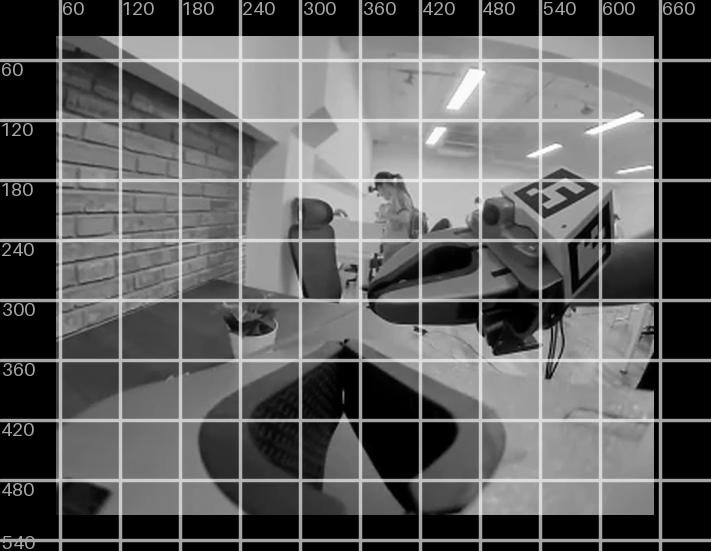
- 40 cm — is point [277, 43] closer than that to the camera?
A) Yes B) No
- B
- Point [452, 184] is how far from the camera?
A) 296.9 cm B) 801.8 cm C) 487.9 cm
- C
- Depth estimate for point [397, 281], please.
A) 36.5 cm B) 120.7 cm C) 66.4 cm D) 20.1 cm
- D
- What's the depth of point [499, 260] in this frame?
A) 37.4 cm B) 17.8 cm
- B
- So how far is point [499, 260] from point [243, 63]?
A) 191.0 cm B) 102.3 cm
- B
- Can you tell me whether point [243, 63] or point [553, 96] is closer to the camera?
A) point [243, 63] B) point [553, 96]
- A
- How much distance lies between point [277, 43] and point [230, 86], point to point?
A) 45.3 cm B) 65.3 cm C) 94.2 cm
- A
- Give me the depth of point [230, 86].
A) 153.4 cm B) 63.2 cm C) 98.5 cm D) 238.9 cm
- B
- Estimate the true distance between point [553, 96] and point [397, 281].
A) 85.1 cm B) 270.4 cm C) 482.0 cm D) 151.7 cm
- C
